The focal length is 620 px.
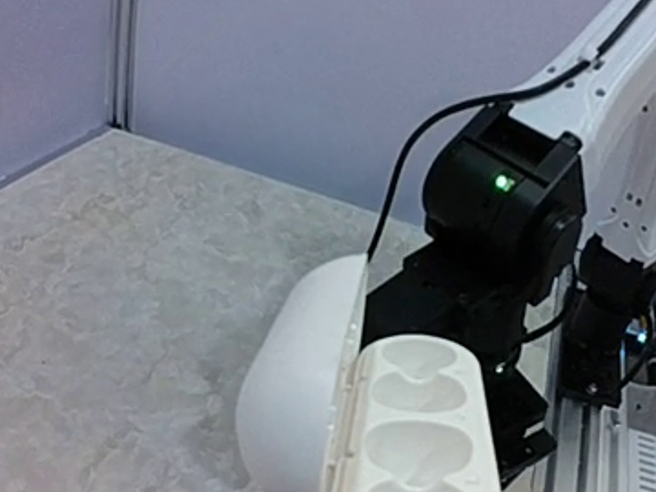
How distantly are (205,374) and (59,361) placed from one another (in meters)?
0.135

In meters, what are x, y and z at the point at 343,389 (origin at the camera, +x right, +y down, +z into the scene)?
(0.002, 0.022, 0.094)

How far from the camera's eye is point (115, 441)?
462mm

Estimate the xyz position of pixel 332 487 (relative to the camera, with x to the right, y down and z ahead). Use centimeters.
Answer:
(0.0, 3.3, 8.0)

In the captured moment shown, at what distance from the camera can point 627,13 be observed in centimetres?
32.7

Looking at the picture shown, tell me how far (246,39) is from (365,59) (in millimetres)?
183

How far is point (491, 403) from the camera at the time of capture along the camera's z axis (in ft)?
1.311

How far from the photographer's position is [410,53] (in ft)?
2.573

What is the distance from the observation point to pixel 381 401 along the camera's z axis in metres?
0.090

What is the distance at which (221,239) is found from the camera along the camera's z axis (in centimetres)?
72.8

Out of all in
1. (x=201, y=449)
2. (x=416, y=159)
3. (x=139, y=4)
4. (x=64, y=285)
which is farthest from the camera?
(x=139, y=4)

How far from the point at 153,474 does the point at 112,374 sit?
0.115 meters

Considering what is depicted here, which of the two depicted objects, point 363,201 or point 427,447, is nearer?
point 427,447

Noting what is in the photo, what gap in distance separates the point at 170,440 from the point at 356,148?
0.526 metres

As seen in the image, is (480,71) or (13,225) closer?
(13,225)

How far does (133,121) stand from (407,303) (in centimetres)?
81.8

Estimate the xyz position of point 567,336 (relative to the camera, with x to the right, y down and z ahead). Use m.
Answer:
(0.257, 0.100, 0.632)

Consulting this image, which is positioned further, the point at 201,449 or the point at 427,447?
the point at 201,449

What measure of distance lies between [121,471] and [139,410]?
6.4 centimetres

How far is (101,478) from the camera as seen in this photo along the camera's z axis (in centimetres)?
43.2

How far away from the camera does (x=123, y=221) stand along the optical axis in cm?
72.8

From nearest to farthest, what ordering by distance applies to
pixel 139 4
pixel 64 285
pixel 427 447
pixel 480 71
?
pixel 427 447 < pixel 64 285 < pixel 480 71 < pixel 139 4

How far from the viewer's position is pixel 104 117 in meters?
0.977
